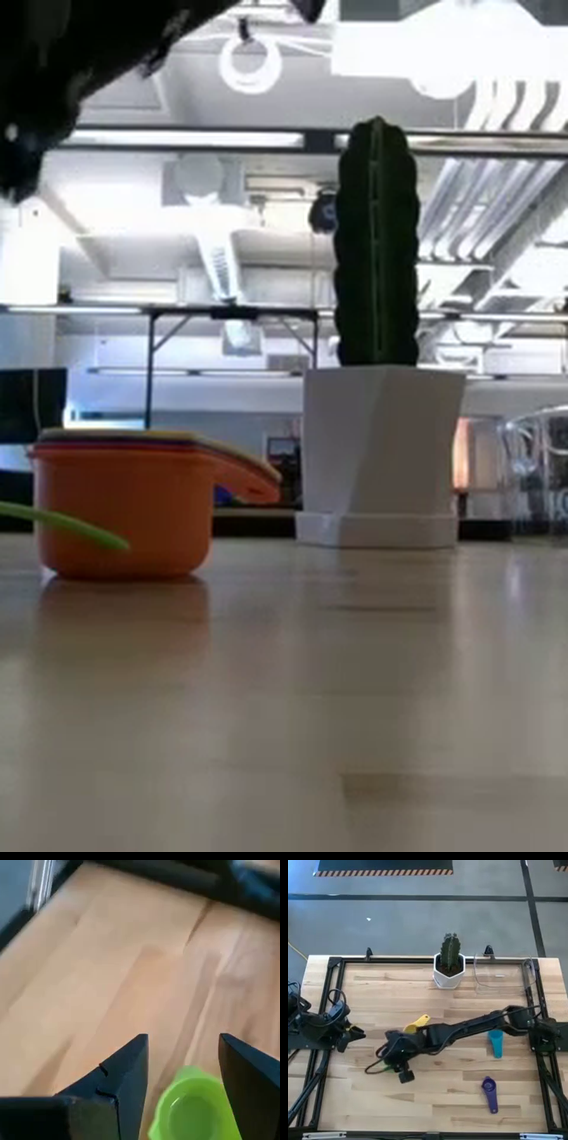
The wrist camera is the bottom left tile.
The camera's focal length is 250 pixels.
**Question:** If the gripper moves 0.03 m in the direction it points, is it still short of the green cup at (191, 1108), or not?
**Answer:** Yes.

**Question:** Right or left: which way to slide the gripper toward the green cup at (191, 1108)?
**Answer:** right

